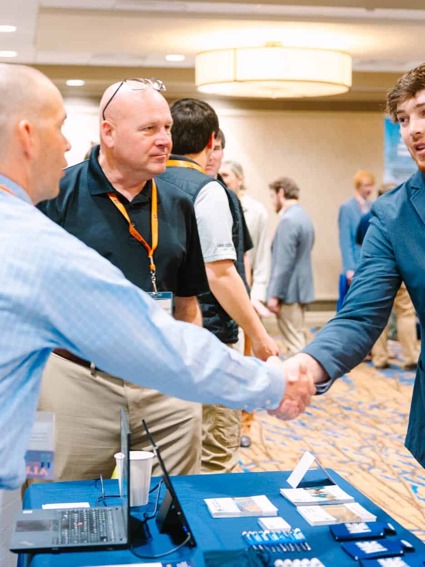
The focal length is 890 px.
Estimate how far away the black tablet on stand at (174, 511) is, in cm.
196.3
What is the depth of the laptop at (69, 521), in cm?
193.8
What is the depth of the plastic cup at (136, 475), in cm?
214.3
